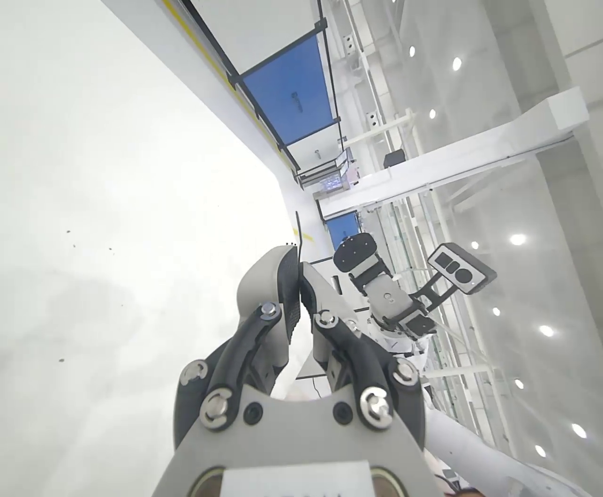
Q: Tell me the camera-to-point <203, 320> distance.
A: 0.9 feet.
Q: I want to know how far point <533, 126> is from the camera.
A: 8.6 feet.
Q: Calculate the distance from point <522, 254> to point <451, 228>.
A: 5.0 feet.
